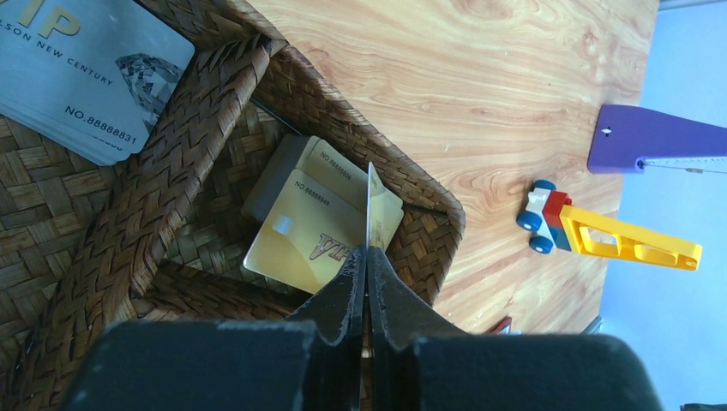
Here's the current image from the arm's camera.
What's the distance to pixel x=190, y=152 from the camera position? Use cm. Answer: 12.2 centimetres
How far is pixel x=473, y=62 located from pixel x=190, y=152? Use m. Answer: 0.279 metres
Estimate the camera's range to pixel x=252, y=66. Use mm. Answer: 115 millimetres
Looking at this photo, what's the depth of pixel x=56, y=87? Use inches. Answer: 5.2 inches
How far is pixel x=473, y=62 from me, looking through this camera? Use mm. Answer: 328 millimetres
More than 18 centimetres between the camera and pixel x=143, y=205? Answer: No
